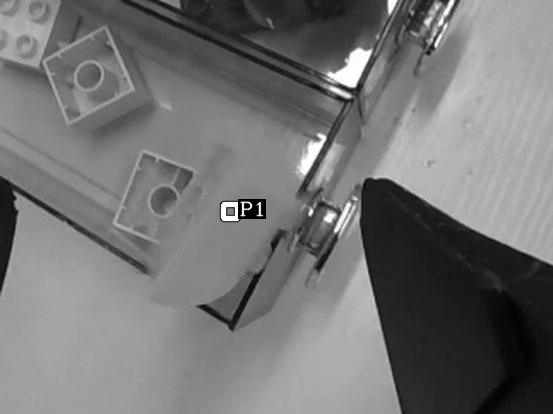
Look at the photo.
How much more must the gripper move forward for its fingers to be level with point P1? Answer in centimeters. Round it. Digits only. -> 1
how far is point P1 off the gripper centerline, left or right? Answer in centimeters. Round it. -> right 1
